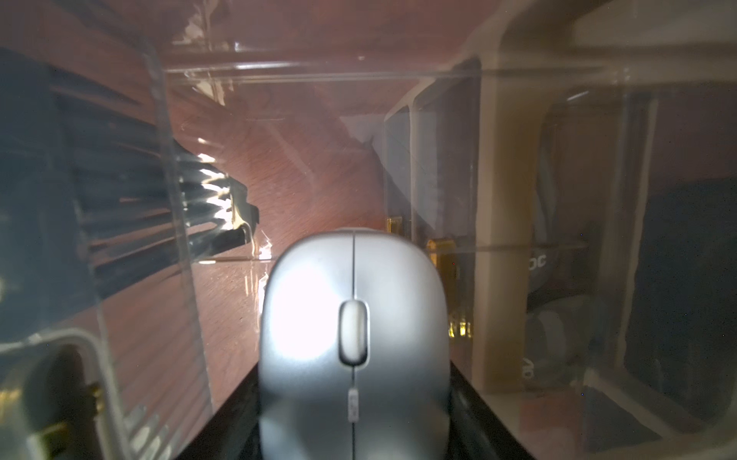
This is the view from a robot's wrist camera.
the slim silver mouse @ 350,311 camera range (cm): 7.8
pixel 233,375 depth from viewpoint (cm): 25.8
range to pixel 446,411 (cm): 8.0
